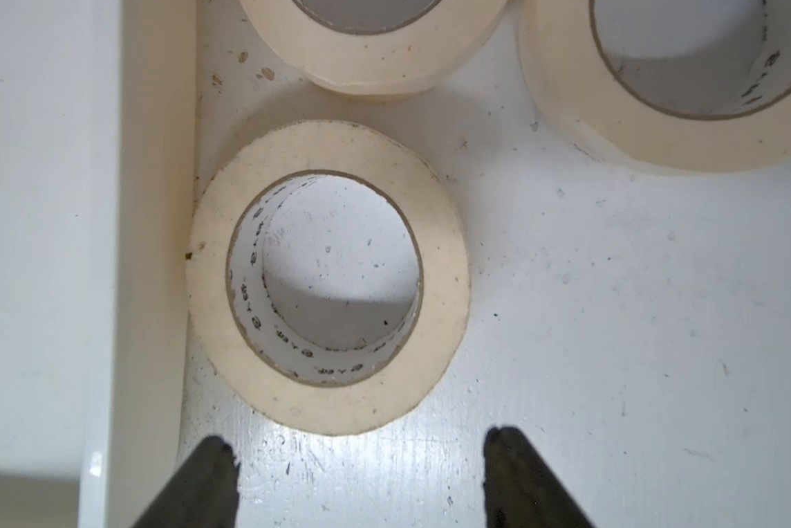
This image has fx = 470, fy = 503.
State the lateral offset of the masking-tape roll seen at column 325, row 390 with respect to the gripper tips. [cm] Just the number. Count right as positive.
-1.4
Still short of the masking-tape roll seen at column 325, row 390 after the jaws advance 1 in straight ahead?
yes
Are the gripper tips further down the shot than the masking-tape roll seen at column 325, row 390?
yes
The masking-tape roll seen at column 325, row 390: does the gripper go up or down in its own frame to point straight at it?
down
